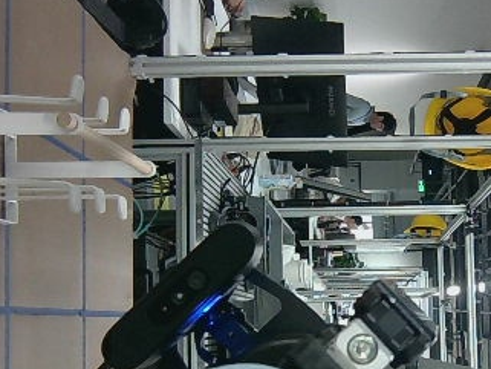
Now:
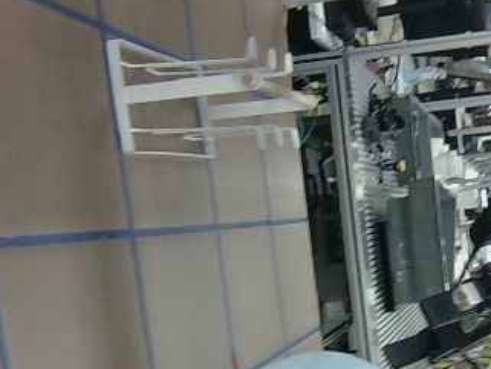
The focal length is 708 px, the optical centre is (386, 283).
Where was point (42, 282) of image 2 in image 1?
out of view
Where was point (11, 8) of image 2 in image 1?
out of view
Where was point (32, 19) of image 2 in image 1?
out of view
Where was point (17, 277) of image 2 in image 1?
out of view
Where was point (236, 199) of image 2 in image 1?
[43, 279]
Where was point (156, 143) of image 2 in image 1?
out of view
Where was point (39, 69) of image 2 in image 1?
out of view
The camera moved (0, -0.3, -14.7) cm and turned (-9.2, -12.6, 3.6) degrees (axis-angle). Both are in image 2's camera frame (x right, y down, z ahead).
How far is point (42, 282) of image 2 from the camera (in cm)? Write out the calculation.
In image 1: out of view, so can't triangulate
Depth ~ 67.2 cm
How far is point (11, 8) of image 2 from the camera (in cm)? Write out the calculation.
In image 1: out of view, so can't triangulate
Depth ~ 65.5 cm
